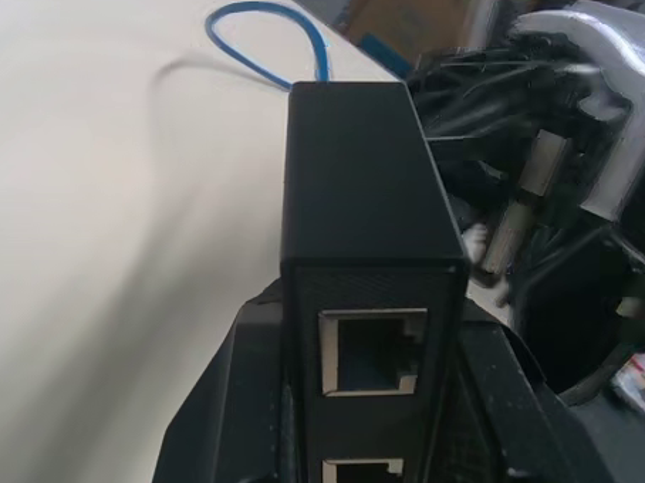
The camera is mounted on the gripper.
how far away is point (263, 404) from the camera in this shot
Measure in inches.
Approx. 2.5 inches.
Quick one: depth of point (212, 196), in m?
Approx. 0.290 metres.
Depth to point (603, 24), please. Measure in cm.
Approx. 15.1 centimetres.
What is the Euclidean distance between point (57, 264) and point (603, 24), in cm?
Approx. 19.5 centimetres.
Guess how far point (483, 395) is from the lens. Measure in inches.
Approx. 2.5 inches.
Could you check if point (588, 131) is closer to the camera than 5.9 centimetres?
No.
